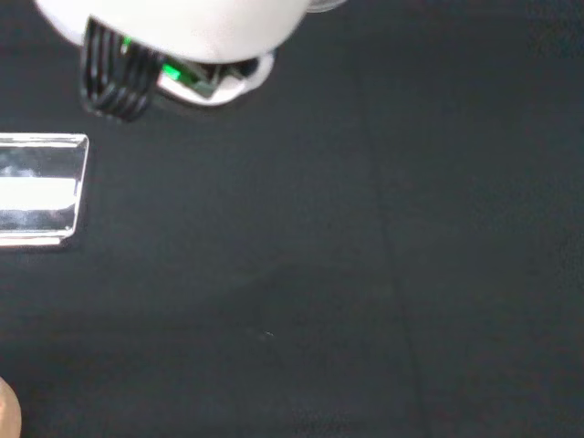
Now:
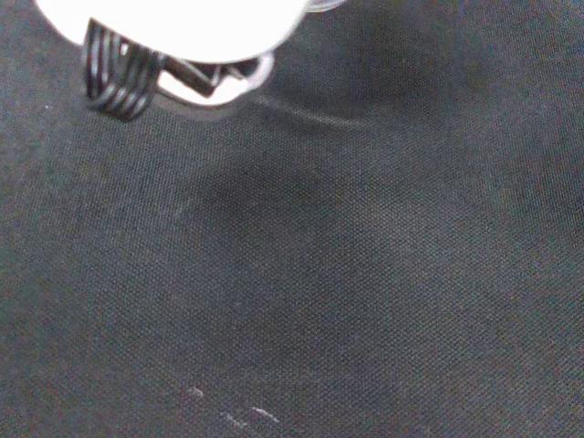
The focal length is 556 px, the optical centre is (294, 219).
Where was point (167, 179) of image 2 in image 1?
[233, 265]
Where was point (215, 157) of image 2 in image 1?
[248, 256]
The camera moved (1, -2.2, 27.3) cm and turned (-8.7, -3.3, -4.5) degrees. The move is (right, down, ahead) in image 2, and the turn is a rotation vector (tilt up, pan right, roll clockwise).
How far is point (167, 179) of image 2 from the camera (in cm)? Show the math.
Match in image 1: (233, 265)
Lens distortion: small
With the camera's turn undone = (233, 265) rotated by (8.7, 3.3, 4.5) degrees = (265, 177)
Parallax in x = 265 − 167 = 98 px
Pixels from centre = 265 − 294 = -29 px
Depth = (focal length × move right − pixels from centre × move ahead) / parallax = (556 × 1 − (-29) × 27.3) / 98 = (556 − (-791.7)) / 98 = 1347.7 / 98 = 13.8 cm
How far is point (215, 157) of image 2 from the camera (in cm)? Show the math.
Match in image 1: (248, 256)
Lens distortion: small
With the camera's turn undone = (248, 256) rotated by (8.7, 3.3, 4.5) degrees = (281, 169)
Parallax in x = 281 − 215 = 66 px
Pixels from centre = 281 − 294 = -13 px
Depth = (focal length × move right − pixels from centre × move ahead) / parallax = (556 × 1 − (-13) × 27.3) / 66 = (556 − (-354.9)) / 66 = 910.9 / 66 = 13.8 cm
